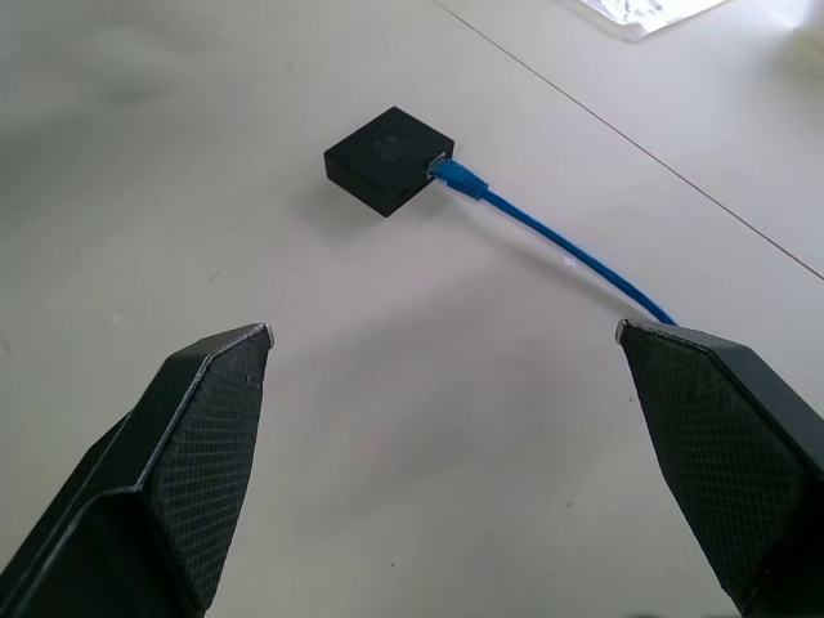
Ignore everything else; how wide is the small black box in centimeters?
Around 4.6 cm.

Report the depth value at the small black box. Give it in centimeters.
Around 25.2 cm.

